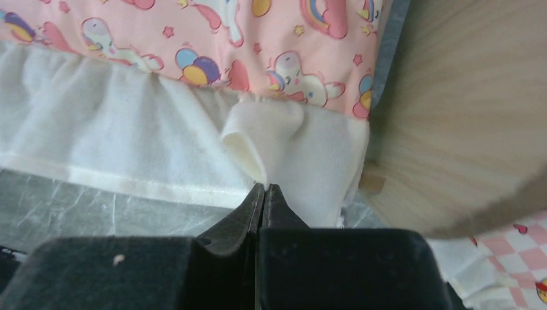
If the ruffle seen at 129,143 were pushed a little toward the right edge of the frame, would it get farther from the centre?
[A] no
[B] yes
[A] no
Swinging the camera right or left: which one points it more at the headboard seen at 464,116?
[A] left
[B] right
[B] right
